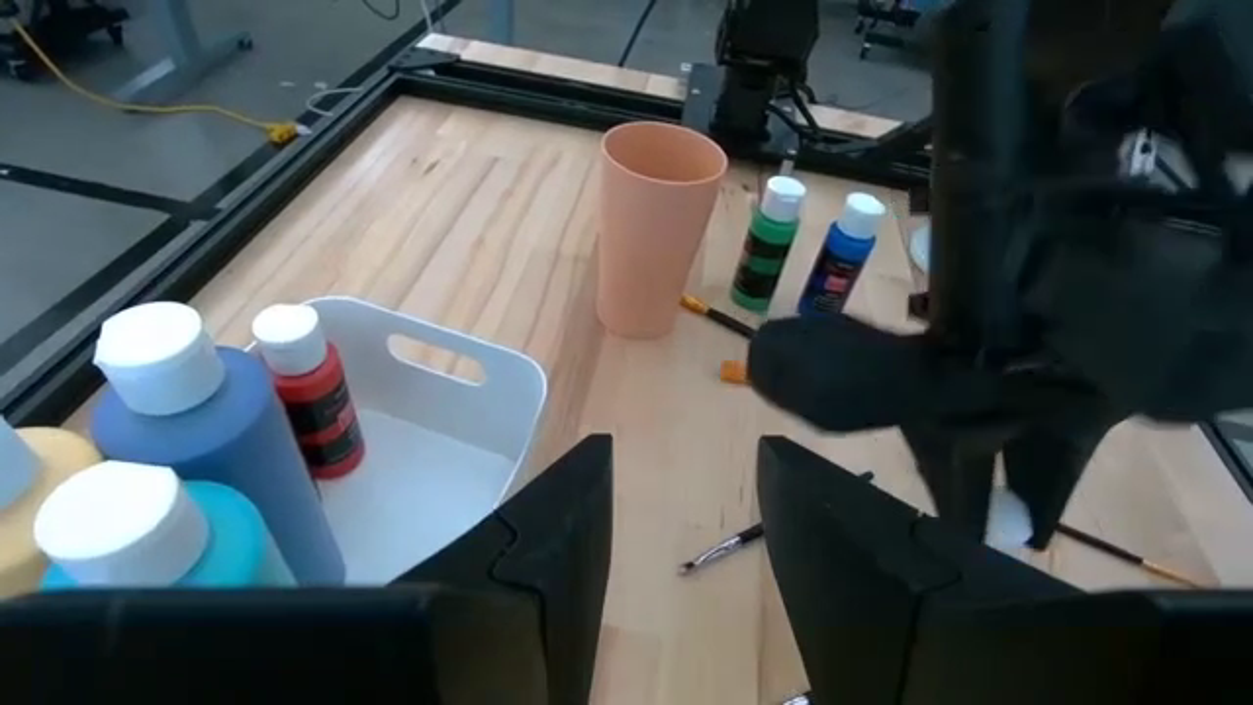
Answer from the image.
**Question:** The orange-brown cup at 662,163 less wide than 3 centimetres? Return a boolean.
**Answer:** false

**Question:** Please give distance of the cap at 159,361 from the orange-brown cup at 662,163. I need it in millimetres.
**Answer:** 313 millimetres

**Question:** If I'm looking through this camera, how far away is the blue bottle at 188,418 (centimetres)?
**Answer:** 19.3 centimetres

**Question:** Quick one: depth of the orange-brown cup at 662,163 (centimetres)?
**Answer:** 41.9 centimetres

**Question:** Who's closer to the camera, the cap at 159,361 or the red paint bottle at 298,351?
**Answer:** the cap

